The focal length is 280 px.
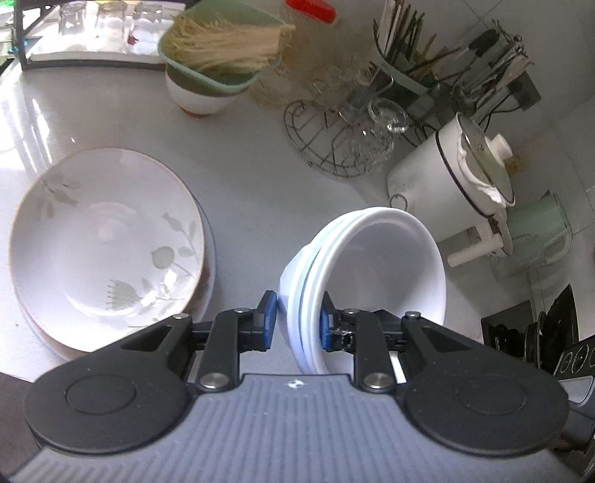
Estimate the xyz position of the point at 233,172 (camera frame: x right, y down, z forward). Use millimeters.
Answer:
(-80, -74, 341)

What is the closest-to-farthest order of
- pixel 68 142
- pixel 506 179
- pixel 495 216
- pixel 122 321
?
pixel 122 321
pixel 68 142
pixel 506 179
pixel 495 216

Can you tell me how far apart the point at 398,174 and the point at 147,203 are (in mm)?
392

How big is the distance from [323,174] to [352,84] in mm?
150

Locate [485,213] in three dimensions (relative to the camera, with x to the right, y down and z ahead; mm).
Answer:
(292, -30, 367)

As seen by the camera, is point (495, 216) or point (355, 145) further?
point (495, 216)

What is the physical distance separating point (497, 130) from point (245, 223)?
2.984 ft

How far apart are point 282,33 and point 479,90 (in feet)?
1.635

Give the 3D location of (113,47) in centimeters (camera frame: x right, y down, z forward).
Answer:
(-29.8, -30.1, 30.4)

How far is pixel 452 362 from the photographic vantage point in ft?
0.201

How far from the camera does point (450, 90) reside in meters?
0.505

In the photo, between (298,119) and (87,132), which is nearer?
(87,132)

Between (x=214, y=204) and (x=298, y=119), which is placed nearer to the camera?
(x=214, y=204)

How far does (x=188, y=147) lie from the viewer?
32.3cm

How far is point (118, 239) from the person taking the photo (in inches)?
9.14

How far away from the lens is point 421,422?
0.043 meters

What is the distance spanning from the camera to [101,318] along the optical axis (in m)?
0.191

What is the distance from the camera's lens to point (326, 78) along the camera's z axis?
1.274 ft

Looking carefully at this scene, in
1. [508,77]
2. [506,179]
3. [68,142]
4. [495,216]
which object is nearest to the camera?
[68,142]

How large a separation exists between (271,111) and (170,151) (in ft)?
0.614

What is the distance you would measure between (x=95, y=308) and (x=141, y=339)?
0.177 metres

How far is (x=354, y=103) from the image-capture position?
41.9 centimetres

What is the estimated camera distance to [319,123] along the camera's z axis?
0.464 metres
